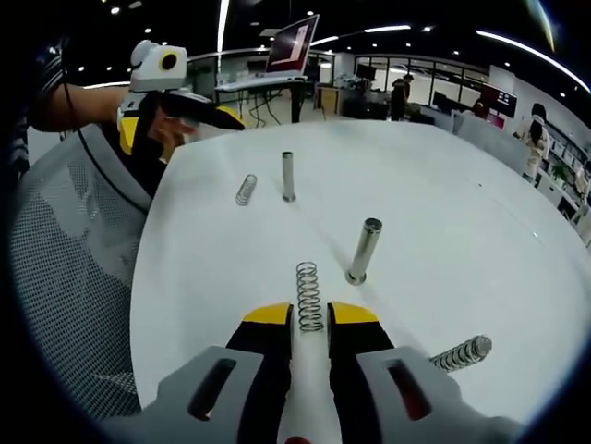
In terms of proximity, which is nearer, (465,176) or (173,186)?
(173,186)

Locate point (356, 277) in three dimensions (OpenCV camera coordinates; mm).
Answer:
(42, 43, 143)

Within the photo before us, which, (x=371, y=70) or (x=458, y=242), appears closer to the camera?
(x=458, y=242)

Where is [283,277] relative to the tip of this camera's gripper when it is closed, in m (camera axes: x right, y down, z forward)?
(-0.020, -0.017, 0.025)

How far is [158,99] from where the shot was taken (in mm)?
169

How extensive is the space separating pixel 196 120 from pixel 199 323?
24.4 centimetres

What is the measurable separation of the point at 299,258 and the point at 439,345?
0.14m

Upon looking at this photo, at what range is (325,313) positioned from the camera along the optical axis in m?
0.12

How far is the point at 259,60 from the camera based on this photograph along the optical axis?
3.79 meters

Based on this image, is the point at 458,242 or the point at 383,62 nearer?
the point at 458,242

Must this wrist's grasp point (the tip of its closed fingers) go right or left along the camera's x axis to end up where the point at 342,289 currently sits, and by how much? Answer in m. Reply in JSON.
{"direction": "right", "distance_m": 0.026}

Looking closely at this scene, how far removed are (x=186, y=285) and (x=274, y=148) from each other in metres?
0.32

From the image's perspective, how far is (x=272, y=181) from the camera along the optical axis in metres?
0.27

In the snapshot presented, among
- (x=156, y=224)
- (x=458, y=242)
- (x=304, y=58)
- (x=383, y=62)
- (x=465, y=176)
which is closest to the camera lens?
(x=458, y=242)

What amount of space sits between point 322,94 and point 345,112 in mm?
683

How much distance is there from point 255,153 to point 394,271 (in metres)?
0.33

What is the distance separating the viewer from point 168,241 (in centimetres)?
17.6

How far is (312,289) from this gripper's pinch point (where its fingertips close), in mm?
19

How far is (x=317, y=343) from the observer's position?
108 millimetres

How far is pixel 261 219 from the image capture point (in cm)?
20.6

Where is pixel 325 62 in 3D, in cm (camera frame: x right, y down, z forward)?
(64.9, -453.2, 425.7)

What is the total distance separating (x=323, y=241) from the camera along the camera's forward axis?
18.0 cm

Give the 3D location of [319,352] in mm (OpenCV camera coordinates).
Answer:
(10, 83, 103)

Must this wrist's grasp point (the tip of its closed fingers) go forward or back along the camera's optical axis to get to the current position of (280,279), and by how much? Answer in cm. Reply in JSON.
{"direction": "forward", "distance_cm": 2.2}

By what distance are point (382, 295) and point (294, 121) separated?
83.6cm

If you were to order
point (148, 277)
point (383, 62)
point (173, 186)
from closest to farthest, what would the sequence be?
point (148, 277), point (173, 186), point (383, 62)

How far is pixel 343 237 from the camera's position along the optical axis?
0.18 metres
